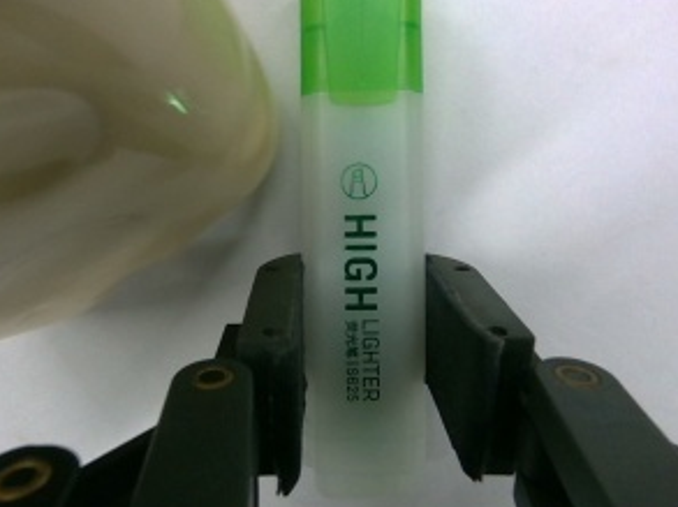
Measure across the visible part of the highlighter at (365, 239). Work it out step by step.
Real span: about 2.2 cm
Endpoints: (304, 239), (422, 239)
Span in pixels = 422 - 304 = 118 px
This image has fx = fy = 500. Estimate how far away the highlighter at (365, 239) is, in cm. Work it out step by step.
Depth = focal length * real span / span in pixels = 500 * 2.2 / 118 = 9.3 cm
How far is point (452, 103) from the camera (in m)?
0.120
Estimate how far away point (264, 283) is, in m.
0.090
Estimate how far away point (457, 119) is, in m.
0.120
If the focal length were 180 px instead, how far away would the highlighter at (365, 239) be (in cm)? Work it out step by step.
Depth = focal length * real span / span in pixels = 180 * 2.2 / 118 = 3.4 cm
